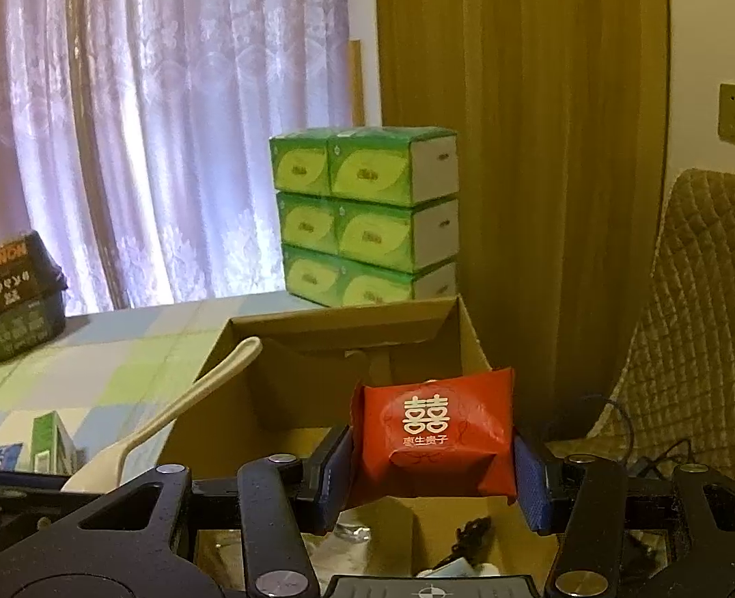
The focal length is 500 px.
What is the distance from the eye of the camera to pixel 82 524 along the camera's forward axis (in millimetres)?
67

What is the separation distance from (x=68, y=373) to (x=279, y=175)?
42.4cm

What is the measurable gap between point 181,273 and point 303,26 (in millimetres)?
897

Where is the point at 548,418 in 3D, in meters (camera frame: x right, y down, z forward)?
(0.371, 0.248, 0.995)

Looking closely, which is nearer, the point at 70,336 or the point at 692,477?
the point at 692,477

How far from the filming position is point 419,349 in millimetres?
466

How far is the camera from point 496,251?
83.1cm

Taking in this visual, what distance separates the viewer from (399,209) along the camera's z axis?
0.590 m

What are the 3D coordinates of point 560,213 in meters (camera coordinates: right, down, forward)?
(0.323, -0.146, 0.814)

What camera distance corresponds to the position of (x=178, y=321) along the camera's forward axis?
2.524 ft

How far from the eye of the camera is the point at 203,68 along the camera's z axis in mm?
1441

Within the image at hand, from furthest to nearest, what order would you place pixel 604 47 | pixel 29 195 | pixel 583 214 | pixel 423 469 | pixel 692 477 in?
1. pixel 29 195
2. pixel 583 214
3. pixel 604 47
4. pixel 423 469
5. pixel 692 477

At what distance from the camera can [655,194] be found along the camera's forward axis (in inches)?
31.93

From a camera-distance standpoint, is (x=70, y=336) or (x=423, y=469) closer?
(x=423, y=469)

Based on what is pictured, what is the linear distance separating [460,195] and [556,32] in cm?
31.1

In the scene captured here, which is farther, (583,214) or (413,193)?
(583,214)

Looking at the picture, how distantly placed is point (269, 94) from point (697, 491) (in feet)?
5.251

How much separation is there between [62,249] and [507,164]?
150.2 centimetres

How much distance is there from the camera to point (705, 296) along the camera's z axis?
634mm

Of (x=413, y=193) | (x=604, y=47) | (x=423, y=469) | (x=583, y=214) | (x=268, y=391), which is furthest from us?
(x=583, y=214)

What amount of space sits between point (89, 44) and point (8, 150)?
47.2 cm

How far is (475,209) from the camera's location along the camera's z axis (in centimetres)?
79.9

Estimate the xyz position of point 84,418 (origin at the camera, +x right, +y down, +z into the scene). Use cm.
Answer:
(-35.3, 14.2, 55.1)
